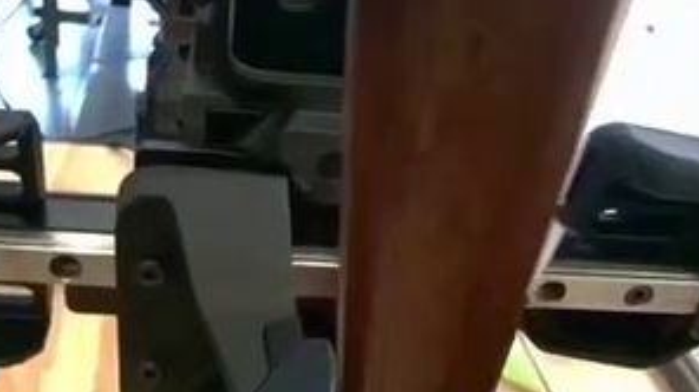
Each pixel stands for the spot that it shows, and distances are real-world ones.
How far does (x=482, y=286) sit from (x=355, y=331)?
1.1cm

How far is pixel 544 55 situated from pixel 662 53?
171.78 inches

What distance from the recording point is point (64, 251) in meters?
0.147

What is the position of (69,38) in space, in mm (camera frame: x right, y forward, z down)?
(-1012, 2764, -564)

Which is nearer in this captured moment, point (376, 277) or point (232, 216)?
point (376, 277)

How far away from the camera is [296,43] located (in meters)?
0.152

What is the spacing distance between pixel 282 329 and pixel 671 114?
355.5 cm

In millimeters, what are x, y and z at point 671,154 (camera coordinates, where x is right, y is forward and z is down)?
(64, 158, -8)

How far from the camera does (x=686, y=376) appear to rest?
1.922ft

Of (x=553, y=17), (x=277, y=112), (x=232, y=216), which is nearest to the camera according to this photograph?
(x=553, y=17)

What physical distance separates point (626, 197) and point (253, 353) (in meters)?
0.093

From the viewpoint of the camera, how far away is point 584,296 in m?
0.168

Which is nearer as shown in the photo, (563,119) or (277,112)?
(563,119)

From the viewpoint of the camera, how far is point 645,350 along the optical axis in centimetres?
18.7

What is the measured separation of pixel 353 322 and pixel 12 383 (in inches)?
18.87

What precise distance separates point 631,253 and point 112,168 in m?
0.606

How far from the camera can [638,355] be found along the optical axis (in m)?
0.189

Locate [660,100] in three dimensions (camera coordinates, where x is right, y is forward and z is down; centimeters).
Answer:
(135.6, 349.3, -41.2)

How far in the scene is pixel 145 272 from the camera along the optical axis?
0.446 feet

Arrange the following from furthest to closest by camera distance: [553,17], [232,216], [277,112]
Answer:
[277,112] → [232,216] → [553,17]

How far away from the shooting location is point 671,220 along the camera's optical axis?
17.5cm

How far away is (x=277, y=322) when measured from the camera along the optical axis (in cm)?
12.6
